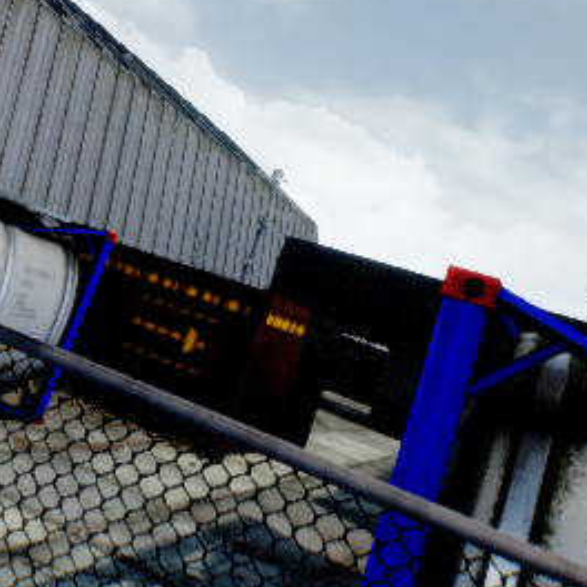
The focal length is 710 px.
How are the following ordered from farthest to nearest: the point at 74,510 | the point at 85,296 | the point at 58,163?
the point at 58,163, the point at 85,296, the point at 74,510

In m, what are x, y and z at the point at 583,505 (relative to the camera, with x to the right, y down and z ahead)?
(1.17, 0.82, 3.02)

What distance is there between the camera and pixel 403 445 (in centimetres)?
312

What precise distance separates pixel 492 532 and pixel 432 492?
80cm

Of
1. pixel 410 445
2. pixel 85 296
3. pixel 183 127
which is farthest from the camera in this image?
pixel 183 127

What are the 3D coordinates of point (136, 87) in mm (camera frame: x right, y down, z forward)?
(-7763, -10335, 34213)

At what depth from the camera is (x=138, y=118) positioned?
34.7m

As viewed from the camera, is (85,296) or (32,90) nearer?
(85,296)

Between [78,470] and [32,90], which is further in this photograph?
[32,90]

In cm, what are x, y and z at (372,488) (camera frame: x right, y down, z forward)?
(25, 58, 239)

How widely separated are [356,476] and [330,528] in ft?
30.6

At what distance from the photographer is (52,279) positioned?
10600 millimetres

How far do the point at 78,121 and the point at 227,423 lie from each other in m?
30.4

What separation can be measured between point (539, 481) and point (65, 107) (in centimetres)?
2979

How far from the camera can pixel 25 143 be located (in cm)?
2760

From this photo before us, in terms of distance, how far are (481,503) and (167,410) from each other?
136 centimetres

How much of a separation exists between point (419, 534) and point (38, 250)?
8532 mm

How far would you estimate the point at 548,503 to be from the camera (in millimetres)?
3046

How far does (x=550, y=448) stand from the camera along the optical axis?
124 inches

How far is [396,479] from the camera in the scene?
3111 millimetres

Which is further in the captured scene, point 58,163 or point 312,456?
point 58,163

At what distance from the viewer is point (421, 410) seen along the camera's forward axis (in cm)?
312

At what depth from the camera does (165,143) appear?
37.3 m
